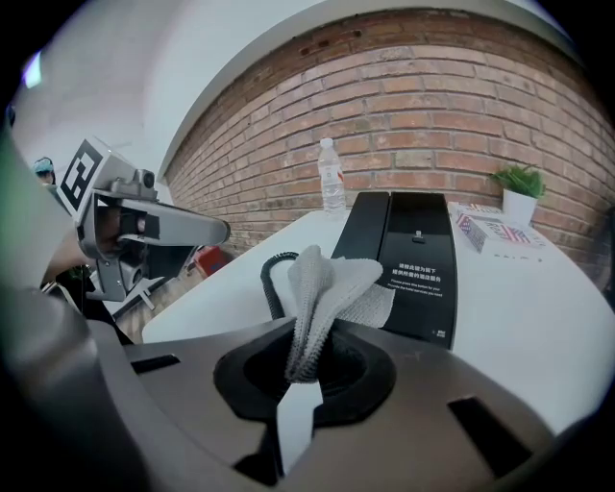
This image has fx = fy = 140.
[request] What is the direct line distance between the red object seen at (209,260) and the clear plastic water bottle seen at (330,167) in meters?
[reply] 1.124 meters.
